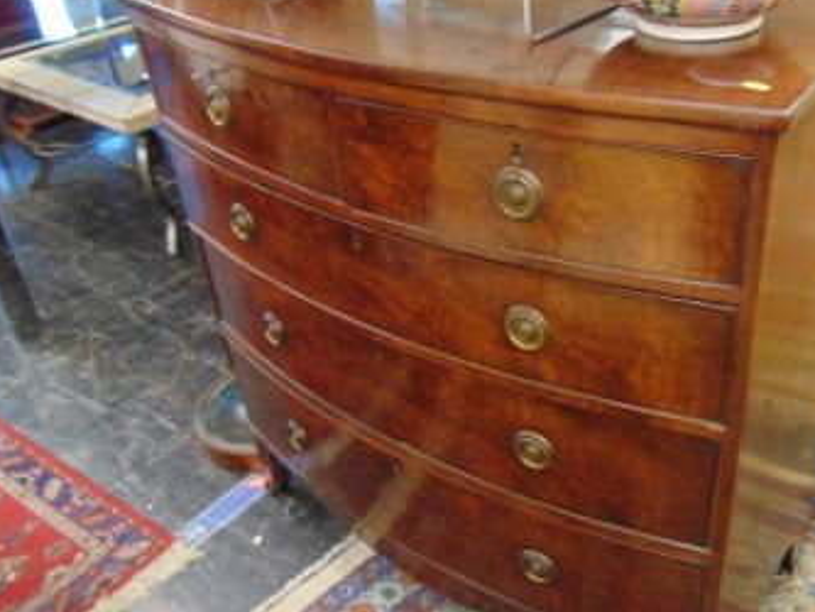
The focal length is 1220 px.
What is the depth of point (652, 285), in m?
1.38
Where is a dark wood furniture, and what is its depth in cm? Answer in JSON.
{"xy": [537, 280], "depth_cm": 146.0}
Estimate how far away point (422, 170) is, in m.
1.47
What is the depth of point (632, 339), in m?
1.44
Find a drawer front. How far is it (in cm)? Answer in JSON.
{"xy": [476, 302], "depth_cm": 153.5}
